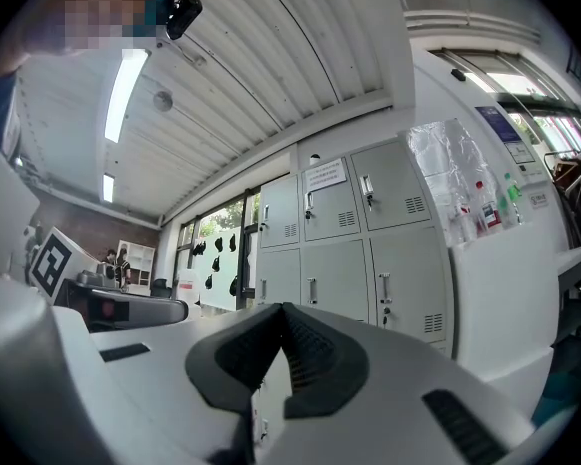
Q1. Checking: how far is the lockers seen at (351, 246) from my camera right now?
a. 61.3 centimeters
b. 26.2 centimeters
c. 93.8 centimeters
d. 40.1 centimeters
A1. a. 61.3 centimeters

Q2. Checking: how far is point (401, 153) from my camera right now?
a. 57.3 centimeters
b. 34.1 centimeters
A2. a. 57.3 centimeters

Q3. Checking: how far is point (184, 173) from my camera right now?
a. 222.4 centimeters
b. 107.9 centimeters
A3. a. 222.4 centimeters

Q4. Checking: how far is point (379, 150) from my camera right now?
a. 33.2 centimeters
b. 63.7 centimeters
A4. b. 63.7 centimeters

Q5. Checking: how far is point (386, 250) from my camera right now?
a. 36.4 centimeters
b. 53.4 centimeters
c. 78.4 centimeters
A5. b. 53.4 centimeters

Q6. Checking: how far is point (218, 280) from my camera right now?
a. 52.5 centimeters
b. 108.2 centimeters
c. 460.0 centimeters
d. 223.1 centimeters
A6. d. 223.1 centimeters

